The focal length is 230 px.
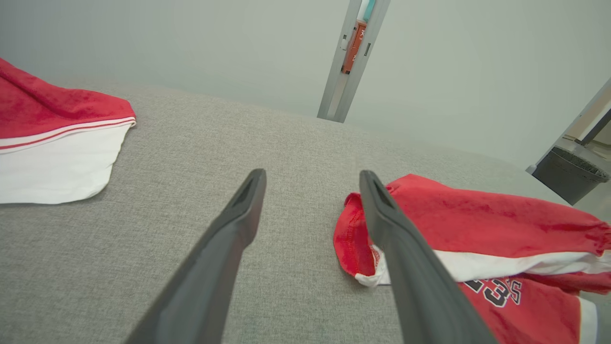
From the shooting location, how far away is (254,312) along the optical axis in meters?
0.161

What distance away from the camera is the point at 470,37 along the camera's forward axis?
2.191 feet

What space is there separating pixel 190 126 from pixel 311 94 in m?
0.491

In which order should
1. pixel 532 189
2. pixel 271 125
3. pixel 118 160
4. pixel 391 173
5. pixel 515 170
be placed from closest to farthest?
pixel 118 160
pixel 391 173
pixel 271 125
pixel 532 189
pixel 515 170

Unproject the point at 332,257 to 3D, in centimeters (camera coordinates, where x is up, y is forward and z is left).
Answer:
(-8.2, 20.6, -2.5)

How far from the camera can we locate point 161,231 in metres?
0.186

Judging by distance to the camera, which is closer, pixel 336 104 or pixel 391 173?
pixel 391 173

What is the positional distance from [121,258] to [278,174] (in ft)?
0.523

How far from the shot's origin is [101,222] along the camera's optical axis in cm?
17.9

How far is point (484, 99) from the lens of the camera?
791mm

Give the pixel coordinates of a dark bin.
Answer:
[570, 174]

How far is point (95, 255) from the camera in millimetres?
161

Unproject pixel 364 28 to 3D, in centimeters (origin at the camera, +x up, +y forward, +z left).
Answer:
(37.9, 64.3, -16.6)

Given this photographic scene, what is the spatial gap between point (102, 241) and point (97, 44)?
2.322ft

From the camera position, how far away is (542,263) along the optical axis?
0.664 feet

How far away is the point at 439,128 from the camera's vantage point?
2.771 feet

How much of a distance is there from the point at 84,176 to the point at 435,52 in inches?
32.92

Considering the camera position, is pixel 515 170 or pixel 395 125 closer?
pixel 515 170
